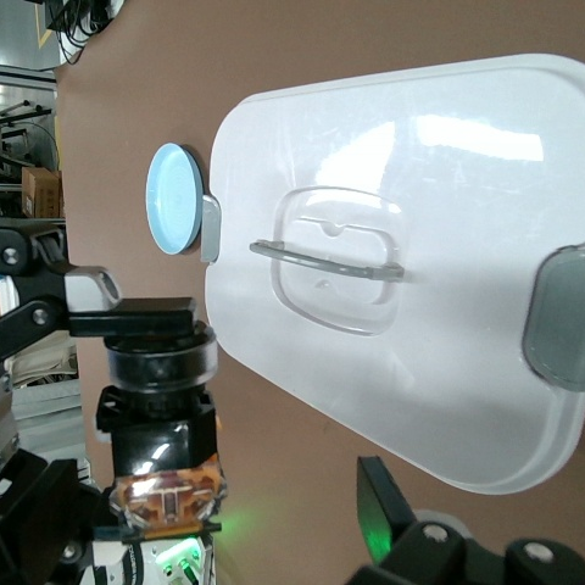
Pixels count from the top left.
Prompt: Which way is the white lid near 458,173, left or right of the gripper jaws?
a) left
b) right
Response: b

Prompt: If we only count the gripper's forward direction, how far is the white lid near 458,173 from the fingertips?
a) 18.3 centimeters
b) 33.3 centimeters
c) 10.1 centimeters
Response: c

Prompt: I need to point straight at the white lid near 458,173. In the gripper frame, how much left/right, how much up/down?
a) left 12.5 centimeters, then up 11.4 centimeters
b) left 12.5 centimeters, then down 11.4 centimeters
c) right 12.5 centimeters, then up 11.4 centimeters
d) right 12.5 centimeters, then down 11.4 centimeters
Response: c

